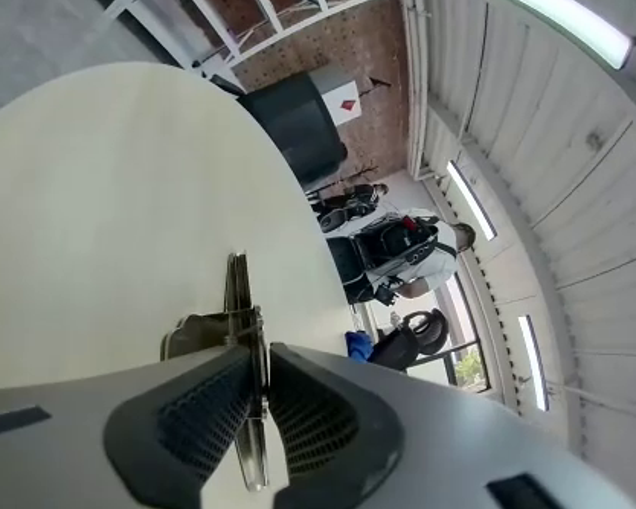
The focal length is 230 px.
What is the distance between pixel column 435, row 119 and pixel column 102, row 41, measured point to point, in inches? About 171.4 inches.
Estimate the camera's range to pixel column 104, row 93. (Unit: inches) About 3.3 inches.
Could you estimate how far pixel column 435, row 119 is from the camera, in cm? About 340.6 centimetres.
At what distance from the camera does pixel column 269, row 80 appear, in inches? About 92.5 inches.
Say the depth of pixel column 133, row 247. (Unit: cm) About 10.1 centimetres.
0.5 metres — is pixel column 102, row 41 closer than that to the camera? No.
